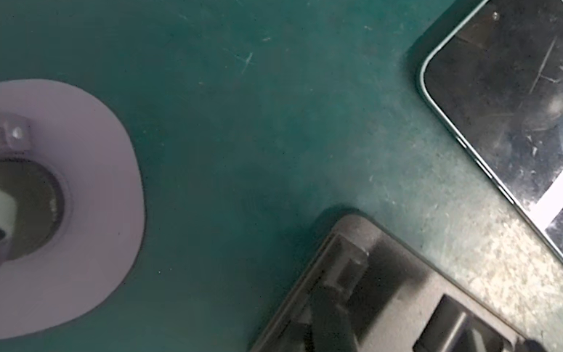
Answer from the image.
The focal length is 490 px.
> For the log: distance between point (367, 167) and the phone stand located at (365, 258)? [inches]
About 1.4 in
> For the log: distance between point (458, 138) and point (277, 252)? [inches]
About 3.3 in
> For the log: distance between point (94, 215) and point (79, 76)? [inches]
About 1.9 in
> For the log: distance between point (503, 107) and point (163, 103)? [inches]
About 5.3 in
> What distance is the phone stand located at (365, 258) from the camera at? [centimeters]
About 18.7 cm
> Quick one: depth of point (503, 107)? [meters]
About 0.186 m
